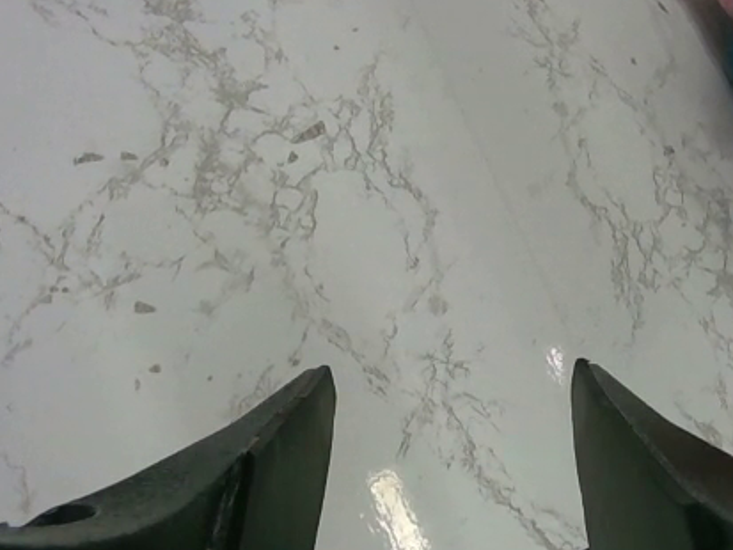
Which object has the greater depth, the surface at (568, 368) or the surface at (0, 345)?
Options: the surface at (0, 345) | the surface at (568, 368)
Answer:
the surface at (568, 368)
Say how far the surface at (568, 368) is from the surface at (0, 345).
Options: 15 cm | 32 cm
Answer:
32 cm
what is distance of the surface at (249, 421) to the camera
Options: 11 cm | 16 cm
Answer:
11 cm
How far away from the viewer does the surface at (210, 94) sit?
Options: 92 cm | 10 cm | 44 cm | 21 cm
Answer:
44 cm
